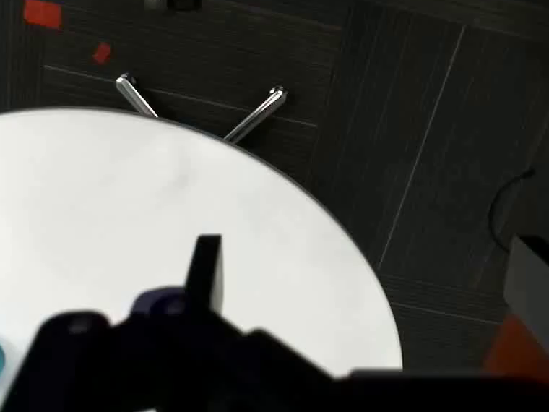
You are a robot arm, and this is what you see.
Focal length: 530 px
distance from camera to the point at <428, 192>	134.2 cm
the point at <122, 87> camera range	117.2 cm
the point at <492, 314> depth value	150.9 cm
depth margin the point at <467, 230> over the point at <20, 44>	25.0 cm
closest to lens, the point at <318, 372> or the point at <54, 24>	the point at <318, 372>
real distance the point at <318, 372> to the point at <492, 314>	156.7 cm
